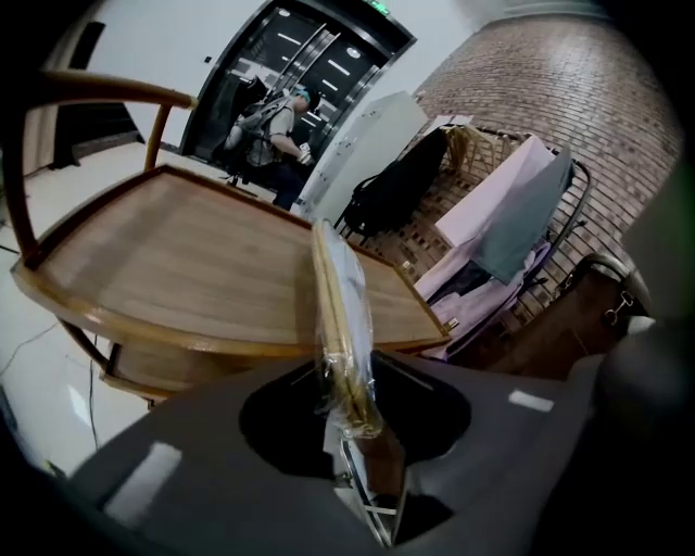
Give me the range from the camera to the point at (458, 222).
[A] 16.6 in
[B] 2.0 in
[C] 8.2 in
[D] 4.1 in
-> [A] 16.6 in
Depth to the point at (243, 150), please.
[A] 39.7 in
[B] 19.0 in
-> [A] 39.7 in
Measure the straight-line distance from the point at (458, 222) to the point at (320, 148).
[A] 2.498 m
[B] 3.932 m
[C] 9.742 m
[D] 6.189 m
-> [A] 2.498 m
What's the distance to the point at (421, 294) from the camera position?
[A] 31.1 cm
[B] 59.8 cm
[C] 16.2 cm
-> [B] 59.8 cm
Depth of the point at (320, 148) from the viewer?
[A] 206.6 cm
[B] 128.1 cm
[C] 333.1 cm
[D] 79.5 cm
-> [A] 206.6 cm
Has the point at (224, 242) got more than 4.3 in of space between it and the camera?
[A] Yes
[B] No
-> [A] Yes
